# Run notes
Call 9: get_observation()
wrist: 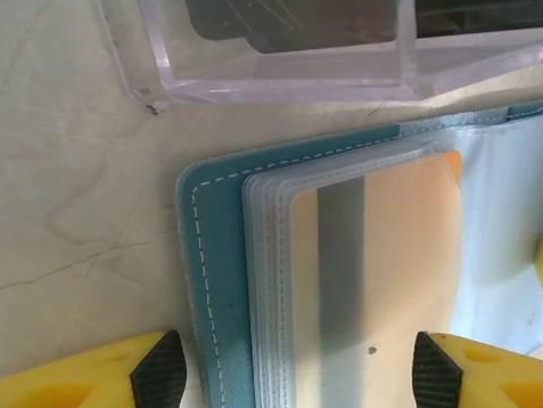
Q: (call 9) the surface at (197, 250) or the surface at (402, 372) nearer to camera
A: the surface at (197, 250)
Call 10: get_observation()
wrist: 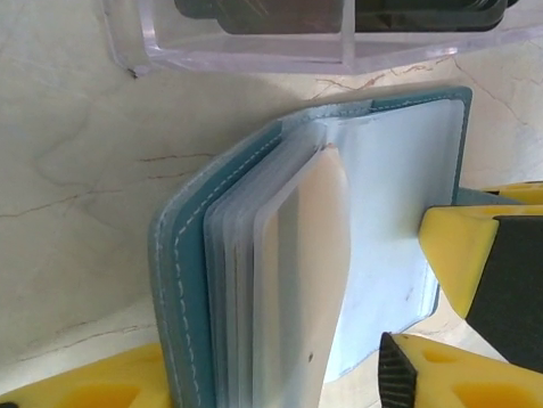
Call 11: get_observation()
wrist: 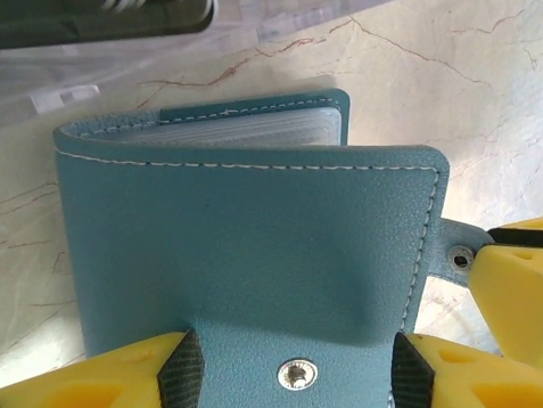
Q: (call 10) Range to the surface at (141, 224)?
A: 4.1 in
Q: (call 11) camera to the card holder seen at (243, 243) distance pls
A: 3.4 in
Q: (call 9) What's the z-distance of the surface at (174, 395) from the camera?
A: 3.6 in
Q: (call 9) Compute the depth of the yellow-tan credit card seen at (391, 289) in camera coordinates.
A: 4.2 in
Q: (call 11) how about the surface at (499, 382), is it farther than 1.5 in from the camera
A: yep
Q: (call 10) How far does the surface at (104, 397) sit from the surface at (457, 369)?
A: 2.2 in
